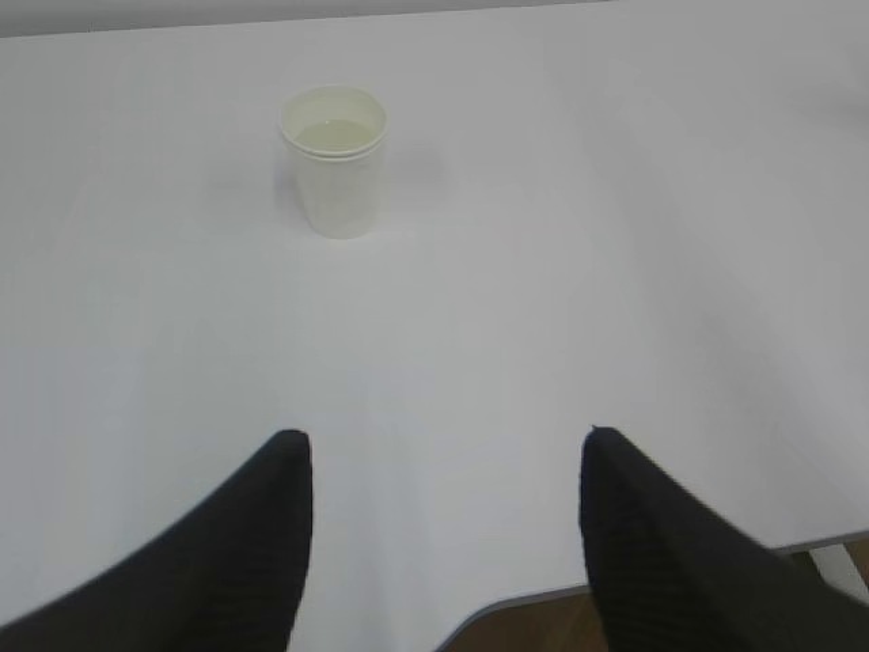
What's the physical length of the paper cup seen at (336, 181)? Give it in inches. Number only.
=> 4.0
Estimate the camera's range to the paper cup seen at (336, 181). Give it in inches. Number only.
=> 16.9
How wide should I open the fingers to get around the paper cup seen at (336, 181)? Give it in inches. Number only.
=> 2.3
